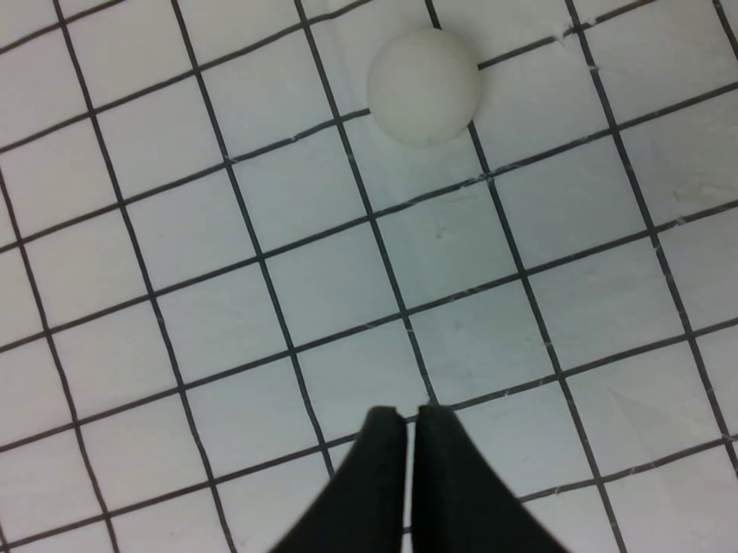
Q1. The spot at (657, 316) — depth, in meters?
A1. 0.246m

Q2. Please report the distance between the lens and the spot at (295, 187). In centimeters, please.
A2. 27.2cm

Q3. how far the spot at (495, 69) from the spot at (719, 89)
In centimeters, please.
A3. 7.9cm

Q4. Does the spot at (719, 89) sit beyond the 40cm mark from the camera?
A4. no

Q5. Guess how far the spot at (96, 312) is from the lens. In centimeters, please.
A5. 28.7cm

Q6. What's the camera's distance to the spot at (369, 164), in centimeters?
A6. 26.7cm

